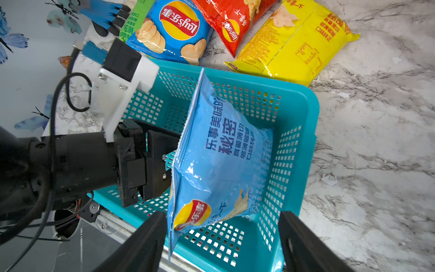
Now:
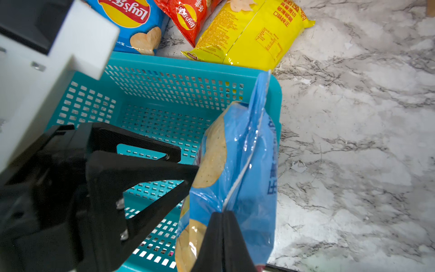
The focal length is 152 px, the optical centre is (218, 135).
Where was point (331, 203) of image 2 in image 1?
[363, 221]
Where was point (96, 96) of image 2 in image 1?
[150, 97]
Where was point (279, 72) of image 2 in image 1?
[316, 84]
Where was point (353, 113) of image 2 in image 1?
[397, 131]
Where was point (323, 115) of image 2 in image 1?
[361, 130]
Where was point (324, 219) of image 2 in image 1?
[353, 236]
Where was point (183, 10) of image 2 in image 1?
[228, 25]
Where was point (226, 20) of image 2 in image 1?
[268, 35]
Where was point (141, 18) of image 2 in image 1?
[191, 31]
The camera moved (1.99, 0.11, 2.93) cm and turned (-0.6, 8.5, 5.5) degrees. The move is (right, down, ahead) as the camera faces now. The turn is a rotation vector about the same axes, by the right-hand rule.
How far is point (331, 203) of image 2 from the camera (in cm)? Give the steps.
In image 1: (363, 221)
Lens distortion: small, but non-square pixels can throw off triangulation
Depth by eye: about 25.3 cm
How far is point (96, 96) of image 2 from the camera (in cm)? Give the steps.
In image 1: (150, 97)
Lens distortion: small
With the camera's turn undone = (150, 97) rotated by (0.6, -8.5, -5.5) degrees = (117, 100)
Disparity in x = 117 - 96 = 21 px
Pixels from centre = 117 - 218 = -101 px
Depth = (focal length * move right - pixels from centre * move ahead) / disparity = (152 * 1.99 - (-101) * 2.93) / 21 = (302.48 - (-295.93)) / 21 = 598.41 / 21 = 28.5 cm
